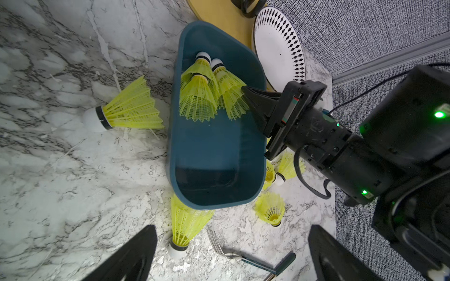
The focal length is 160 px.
Operator: Shift the hand to face the silver fork: how much over and up or down? Roughly is fine.
Robot: left by 30 millimeters, then down by 166 millimeters
Operator: Identify the one nearer the gripper fingertips: the teal storage box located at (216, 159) or the neon yellow shuttlecock located at (269, 207).
Robot: the teal storage box
Operator: how far do the fingers have to go forward to get to the silver fork
Roughly is fine.
Robot: 113 millimeters
